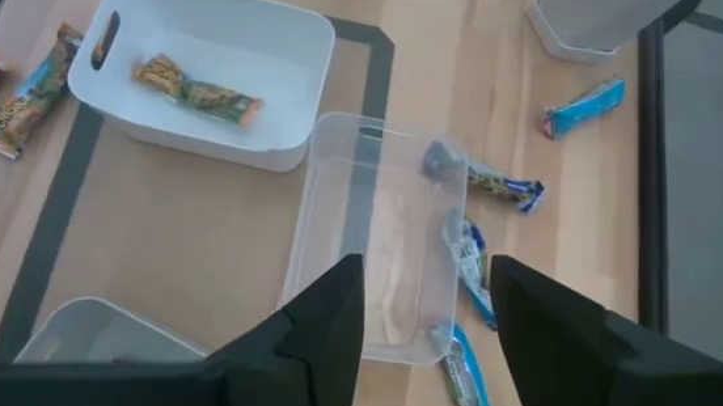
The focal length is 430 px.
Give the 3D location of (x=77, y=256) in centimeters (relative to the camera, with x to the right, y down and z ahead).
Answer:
(-25.1, 4.7, 38.8)

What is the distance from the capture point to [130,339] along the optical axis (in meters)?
0.37

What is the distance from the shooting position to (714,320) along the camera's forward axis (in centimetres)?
136.1

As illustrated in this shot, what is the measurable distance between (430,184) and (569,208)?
0.532ft

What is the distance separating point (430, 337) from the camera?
400mm

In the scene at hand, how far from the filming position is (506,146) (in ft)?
1.57

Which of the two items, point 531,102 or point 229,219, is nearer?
point 229,219

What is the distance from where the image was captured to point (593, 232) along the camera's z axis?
463 millimetres

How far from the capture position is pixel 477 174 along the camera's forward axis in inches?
17.18

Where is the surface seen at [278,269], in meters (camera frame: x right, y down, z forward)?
(-0.078, 0.063, 0.409)

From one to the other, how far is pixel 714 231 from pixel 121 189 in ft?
5.96

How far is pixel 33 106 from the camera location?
15.74 inches

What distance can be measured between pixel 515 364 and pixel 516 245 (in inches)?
15.08

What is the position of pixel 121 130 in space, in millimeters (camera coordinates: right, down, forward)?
(-233, -70, 425)

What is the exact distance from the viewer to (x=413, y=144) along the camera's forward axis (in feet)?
1.51

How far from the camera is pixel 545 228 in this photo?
17.99 inches

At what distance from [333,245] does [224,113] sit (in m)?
0.16

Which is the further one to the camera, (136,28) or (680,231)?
(680,231)

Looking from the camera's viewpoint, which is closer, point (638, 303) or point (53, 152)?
point (53, 152)

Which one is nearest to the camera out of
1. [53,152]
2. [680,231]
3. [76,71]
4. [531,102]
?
[76,71]

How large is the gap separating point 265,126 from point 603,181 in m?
0.38

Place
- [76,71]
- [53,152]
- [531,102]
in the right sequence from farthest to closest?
[531,102] > [53,152] > [76,71]

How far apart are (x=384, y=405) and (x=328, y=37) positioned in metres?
0.34
